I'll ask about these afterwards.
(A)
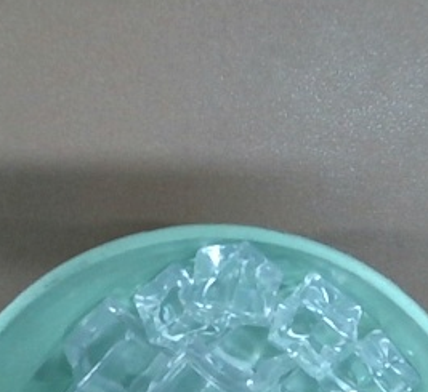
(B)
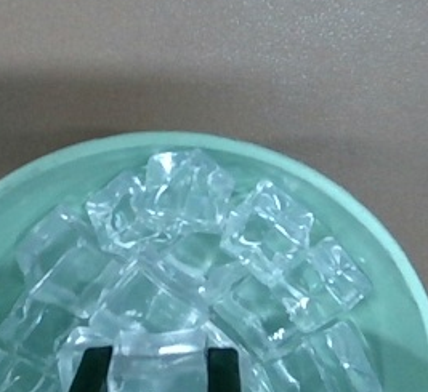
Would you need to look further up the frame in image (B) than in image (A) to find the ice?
yes

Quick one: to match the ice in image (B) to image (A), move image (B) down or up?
down

